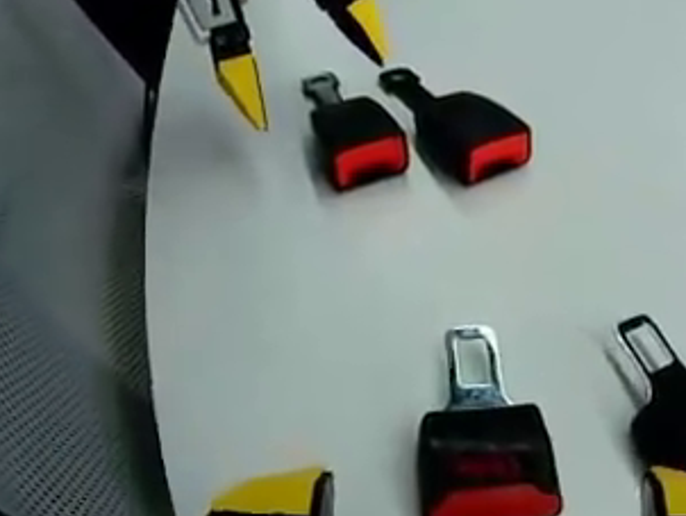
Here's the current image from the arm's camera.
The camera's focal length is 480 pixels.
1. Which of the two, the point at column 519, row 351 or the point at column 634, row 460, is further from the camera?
That's the point at column 519, row 351.
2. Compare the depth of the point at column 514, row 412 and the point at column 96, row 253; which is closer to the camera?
It looks like the point at column 514, row 412 is nearer.
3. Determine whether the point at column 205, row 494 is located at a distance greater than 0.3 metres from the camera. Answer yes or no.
No
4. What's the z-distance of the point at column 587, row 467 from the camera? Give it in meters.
0.17 metres, roughly.
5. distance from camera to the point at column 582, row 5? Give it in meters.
It's about 0.49 metres away.
